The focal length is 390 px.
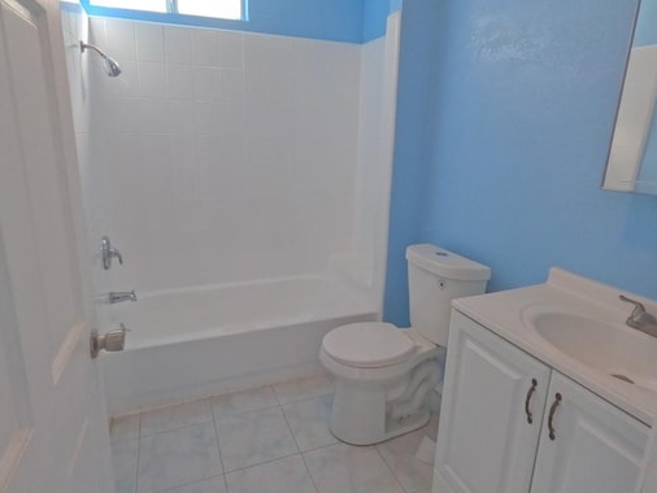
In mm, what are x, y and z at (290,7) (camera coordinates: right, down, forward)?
(-250, -1548, 2436)

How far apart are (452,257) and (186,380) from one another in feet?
4.86

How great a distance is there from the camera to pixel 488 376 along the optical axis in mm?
1245

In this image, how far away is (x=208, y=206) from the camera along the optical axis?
2547 mm

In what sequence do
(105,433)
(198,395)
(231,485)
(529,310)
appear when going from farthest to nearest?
1. (198,395)
2. (231,485)
3. (529,310)
4. (105,433)

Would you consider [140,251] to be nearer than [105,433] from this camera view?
No

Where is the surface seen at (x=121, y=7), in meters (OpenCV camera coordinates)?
(-1.17, -1.36, 2.10)

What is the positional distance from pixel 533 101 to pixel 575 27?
267mm

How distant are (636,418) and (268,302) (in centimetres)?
224

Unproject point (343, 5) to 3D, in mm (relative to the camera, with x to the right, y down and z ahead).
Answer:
(98, -1630, 2562)

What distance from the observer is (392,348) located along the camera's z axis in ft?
5.87

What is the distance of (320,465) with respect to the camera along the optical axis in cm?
172

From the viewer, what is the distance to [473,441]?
1.34m

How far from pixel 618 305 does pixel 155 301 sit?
2.39 m

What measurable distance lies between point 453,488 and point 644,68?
1502 mm

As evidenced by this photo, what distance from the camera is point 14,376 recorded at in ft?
1.52

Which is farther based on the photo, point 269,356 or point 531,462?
point 269,356

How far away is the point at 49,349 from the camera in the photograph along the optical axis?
0.58 m

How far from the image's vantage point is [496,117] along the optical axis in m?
1.68

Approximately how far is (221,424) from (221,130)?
5.59 feet

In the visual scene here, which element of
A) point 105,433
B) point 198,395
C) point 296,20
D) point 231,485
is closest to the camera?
point 105,433

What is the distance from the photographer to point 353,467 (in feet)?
5.65

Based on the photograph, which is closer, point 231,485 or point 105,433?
point 105,433
